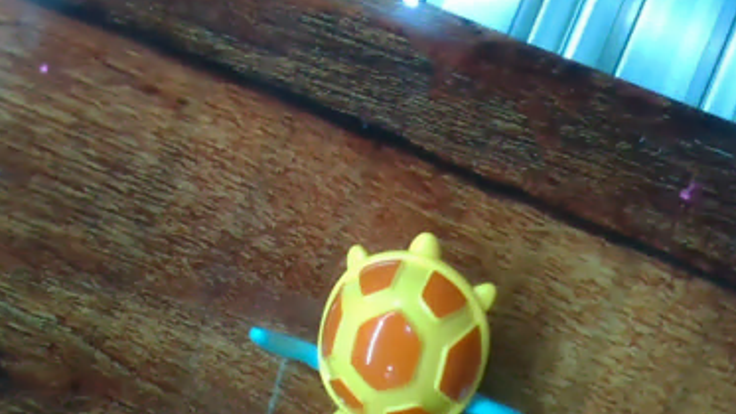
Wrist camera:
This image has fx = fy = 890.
Give the depth of pixel (296, 62) relative to the camera.
Answer: approximately 34.8 centimetres
Find the distance between pixel (685, 411) and pixel (488, 38).
Answer: approximately 16.2 centimetres
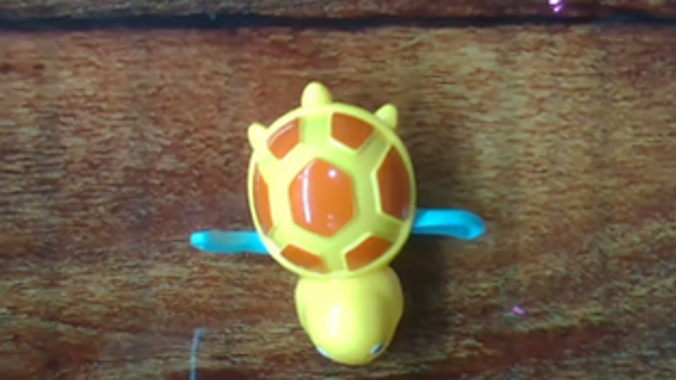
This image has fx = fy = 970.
Give the depth of pixel (232, 307) relative to the camera.
Answer: approximately 42.1 centimetres
Find the distance between pixel (232, 307) and pixel (113, 335).
Answer: approximately 5.3 centimetres
